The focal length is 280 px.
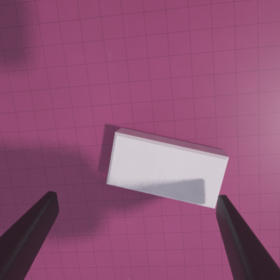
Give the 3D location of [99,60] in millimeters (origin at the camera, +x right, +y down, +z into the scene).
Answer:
(-23, -46, 164)

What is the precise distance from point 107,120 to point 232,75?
0.253 ft

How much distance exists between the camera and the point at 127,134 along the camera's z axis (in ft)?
0.503

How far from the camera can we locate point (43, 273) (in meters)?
0.199

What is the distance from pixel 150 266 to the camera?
18.5cm

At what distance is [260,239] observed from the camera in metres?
0.169

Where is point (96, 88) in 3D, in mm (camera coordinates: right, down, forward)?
(-25, -30, 167)

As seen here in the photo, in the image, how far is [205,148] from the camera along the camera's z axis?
0.508ft

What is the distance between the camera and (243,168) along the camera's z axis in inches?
6.38

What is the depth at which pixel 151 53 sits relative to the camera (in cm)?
15.8

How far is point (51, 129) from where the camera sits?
177 millimetres

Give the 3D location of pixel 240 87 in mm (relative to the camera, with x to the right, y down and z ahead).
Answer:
(57, -30, 153)

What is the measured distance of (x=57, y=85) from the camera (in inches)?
6.72

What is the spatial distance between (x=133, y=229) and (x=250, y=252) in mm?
98

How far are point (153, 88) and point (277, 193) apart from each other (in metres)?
0.098
